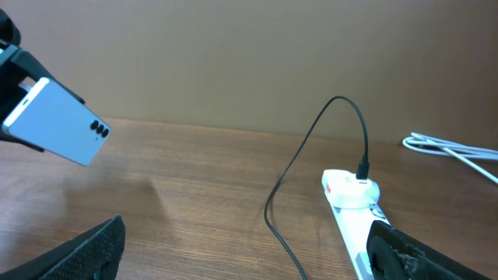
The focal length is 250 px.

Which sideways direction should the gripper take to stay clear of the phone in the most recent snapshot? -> right
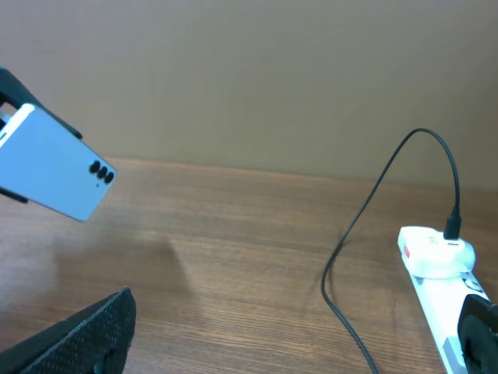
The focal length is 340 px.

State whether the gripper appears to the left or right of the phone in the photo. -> right
